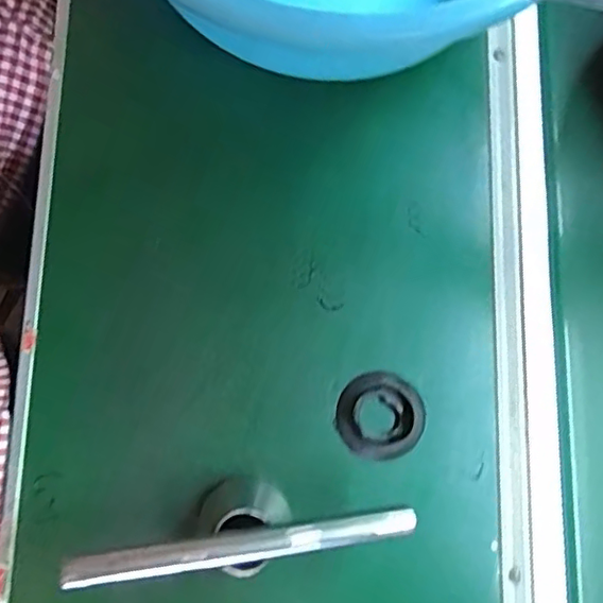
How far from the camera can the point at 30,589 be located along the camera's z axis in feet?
1.31

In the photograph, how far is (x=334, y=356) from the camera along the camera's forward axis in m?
0.43

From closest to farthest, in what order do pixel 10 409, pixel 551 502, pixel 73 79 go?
pixel 10 409
pixel 551 502
pixel 73 79

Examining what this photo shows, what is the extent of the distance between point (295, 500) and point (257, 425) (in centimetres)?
5.7

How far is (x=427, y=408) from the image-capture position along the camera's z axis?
431mm

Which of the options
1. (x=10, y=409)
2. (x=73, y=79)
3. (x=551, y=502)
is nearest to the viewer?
(x=10, y=409)

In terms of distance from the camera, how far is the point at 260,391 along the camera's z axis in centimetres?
42.7

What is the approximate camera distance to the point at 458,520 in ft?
1.40

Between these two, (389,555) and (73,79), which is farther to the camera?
(73,79)

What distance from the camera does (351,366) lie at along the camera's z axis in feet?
1.42

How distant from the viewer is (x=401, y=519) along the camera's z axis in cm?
36.1

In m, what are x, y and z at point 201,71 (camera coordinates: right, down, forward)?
(-0.088, -0.203, 0.539)

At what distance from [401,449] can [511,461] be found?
86 mm

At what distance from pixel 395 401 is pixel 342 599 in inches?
5.35

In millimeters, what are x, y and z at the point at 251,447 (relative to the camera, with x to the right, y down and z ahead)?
(-35, 100, 418)

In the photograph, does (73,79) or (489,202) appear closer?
(489,202)

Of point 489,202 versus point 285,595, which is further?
point 489,202

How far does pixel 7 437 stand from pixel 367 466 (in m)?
0.24

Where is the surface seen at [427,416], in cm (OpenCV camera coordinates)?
(8.8, 8.1, 42.7)

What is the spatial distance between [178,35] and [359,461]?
1.281 feet

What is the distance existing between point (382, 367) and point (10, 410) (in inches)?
9.96

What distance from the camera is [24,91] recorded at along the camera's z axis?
1.498 ft

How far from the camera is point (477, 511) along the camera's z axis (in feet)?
1.40
